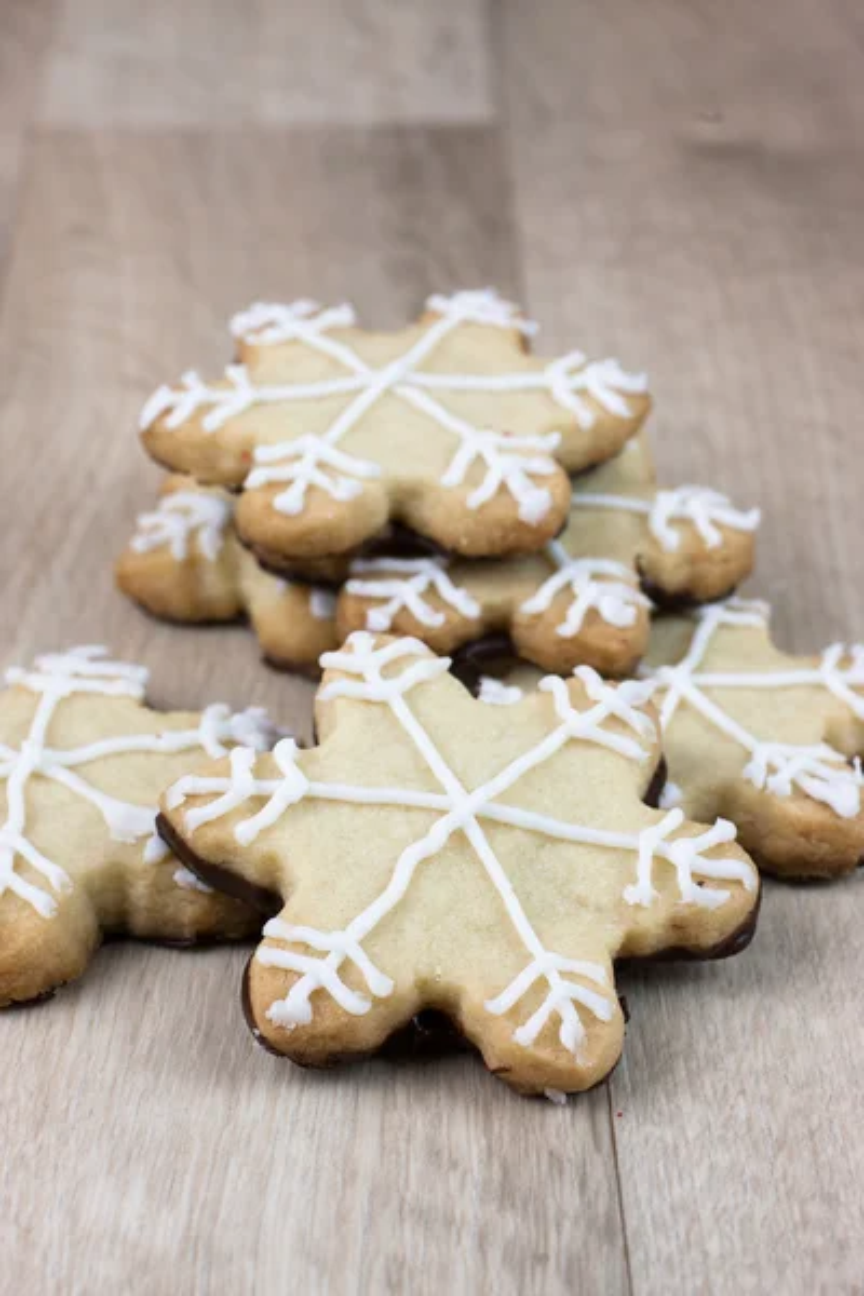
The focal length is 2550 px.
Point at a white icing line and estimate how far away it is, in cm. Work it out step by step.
Location: (463, 821)
Edge pixels: (169, 804), (748, 865)
Apparent span = √((748 - 169)² + (865 - 804)²) = 582 px
Actual span ≈ 8.0 cm
Depth = focal length × actual span / apparent span = 2550 × 8.0 / 582 = 35.1 cm
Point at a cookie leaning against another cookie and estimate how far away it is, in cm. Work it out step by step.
Location: (459, 867)
Edge pixels: (160, 828), (757, 901)
Apparent span = √((757 - 160)² + (901 - 828)²) = 601 px
Actual span ≈ 8.1 cm
Depth = focal length × actual span / apparent span = 2550 × 8.1 / 601 = 34.4 cm
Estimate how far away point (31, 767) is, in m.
0.363
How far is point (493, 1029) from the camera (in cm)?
33.2
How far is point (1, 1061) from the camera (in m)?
0.346
